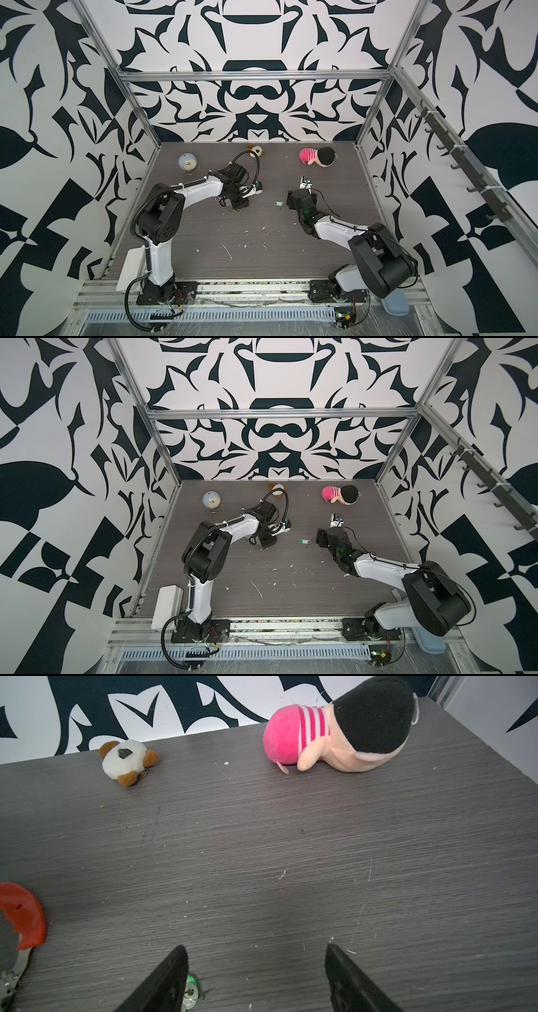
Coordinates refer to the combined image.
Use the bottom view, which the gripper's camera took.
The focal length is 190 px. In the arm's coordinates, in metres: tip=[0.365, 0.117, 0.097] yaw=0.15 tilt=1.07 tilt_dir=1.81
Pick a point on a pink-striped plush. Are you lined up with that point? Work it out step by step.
Pink-striped plush: at (334, 731)
Where the gripper would land, going straight down: (270, 965)
Gap right in the image ≈ 0.097 m
Gap up in the image ≈ 0.233 m
Image right, in the arm's axes = (cos(yaw), sin(yaw)) = (cos(0.15), sin(0.15)) = (0.989, 0.149)
Image up, in the arm's axes = (-sin(yaw), cos(yaw)) = (-0.149, 0.989)
Move = gap right · image right + gap up · image up = 0.097 · (0.989, 0.149) + 0.233 · (-0.149, 0.989) = (0.061, 0.245) m
Target = tip + move = (0.365, 0.117) + (0.061, 0.245) = (0.426, 0.362) m
Distance to move = √(0.061² + 0.245²) = 0.252 m
Lined up (within 0.02 m)? 0.252 ≥ 0.02, so no
